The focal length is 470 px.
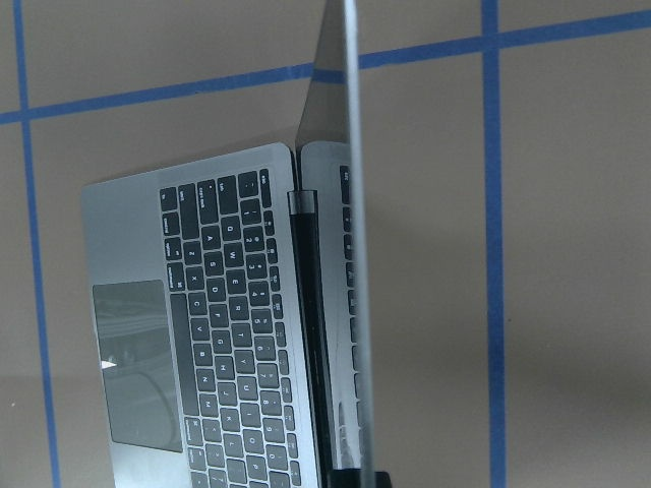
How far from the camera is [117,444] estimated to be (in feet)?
1.343

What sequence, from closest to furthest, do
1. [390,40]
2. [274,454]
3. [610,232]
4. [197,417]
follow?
[610,232] → [390,40] → [274,454] → [197,417]

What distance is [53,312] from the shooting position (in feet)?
1.419

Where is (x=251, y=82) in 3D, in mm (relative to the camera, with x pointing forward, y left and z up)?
(354, 55, 122)

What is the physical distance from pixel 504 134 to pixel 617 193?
7.5cm

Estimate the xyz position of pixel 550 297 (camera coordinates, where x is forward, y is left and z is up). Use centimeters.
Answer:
(29.7, -14.2, -3.2)

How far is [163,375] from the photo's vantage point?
38.1 cm

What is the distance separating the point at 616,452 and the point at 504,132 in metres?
0.212

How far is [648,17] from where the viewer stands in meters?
0.269

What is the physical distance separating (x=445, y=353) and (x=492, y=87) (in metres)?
0.177

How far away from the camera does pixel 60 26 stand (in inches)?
16.06

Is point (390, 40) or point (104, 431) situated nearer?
point (390, 40)

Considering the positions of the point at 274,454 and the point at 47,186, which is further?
the point at 47,186

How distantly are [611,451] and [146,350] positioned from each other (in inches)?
13.37

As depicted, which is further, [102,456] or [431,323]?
[102,456]

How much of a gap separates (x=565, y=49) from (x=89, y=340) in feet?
1.413

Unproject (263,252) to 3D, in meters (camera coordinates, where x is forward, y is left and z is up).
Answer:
(0.341, 0.044, -0.005)

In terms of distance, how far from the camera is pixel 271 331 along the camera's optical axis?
341 mm

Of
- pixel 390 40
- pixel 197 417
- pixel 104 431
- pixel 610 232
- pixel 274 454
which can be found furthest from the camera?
pixel 104 431

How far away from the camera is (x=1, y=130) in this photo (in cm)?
43.9

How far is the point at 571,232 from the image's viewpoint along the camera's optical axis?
0.956 ft

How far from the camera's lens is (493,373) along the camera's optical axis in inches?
12.26

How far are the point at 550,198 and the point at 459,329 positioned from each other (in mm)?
102
